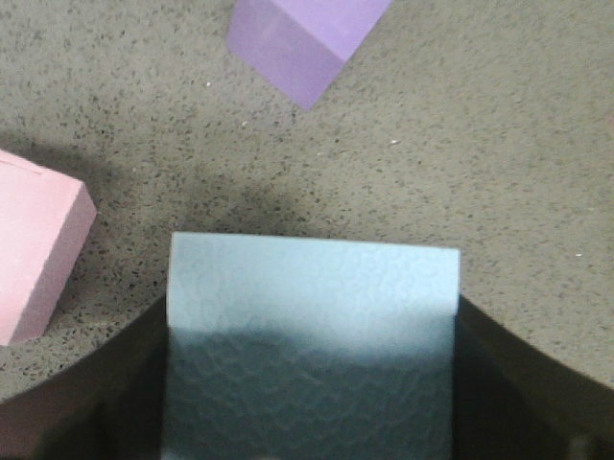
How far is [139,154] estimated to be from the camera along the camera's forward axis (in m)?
0.238

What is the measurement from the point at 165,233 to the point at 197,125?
0.060 m

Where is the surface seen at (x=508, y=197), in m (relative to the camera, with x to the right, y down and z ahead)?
(0.130, -0.007, 0.306)

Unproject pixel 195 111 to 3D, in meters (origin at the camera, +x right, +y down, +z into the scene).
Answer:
(-0.060, -0.052, 0.252)

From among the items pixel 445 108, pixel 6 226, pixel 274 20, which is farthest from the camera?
pixel 445 108

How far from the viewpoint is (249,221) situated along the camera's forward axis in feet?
0.813

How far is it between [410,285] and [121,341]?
0.058 m

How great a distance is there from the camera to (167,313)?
9.7cm

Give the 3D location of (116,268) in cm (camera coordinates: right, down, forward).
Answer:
(-9.0, 2.8, 22.3)

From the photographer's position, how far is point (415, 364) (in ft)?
0.319

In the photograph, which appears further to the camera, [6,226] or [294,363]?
[6,226]

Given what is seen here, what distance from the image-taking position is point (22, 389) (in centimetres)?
20.2

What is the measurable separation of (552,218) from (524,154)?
0.150 feet

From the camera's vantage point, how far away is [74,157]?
228 mm

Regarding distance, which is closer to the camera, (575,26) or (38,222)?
(38,222)

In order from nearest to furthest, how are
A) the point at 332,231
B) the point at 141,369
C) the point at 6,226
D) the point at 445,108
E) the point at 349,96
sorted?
the point at 141,369, the point at 6,226, the point at 332,231, the point at 349,96, the point at 445,108

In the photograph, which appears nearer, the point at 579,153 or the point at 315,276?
the point at 315,276

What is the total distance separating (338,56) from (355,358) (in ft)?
0.517

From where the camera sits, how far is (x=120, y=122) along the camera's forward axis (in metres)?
0.238

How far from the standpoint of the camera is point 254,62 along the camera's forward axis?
0.862ft

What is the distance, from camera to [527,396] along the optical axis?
0.071 m

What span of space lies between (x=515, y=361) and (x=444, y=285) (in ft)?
0.073

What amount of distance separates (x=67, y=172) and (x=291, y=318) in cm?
17.5
